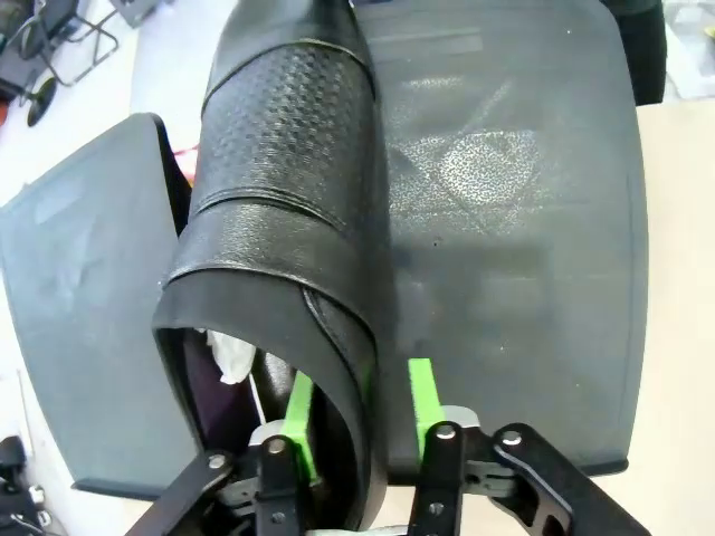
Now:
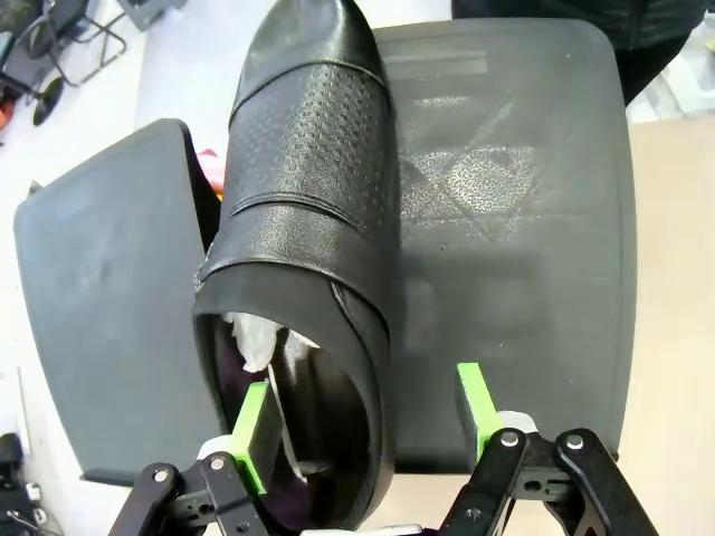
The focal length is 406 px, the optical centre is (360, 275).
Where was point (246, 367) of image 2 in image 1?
[223, 379]
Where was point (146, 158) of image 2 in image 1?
[121, 155]
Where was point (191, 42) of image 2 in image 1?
[183, 38]
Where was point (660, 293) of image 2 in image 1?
[669, 285]
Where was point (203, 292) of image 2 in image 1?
[162, 303]
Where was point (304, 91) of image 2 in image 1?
[275, 74]
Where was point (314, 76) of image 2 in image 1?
[286, 58]
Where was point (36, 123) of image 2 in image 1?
[30, 124]
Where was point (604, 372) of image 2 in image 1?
[614, 374]
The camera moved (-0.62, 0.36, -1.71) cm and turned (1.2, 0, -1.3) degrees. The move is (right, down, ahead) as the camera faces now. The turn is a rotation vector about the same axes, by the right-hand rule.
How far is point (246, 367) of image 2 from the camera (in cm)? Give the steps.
In image 1: (223, 379)
Lens distortion: too large to triangulate
Estimated depth ≈ 17.7 cm
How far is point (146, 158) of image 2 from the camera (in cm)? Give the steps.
In image 1: (121, 155)
Lens distortion: too large to triangulate
Estimated depth ≈ 22.5 cm
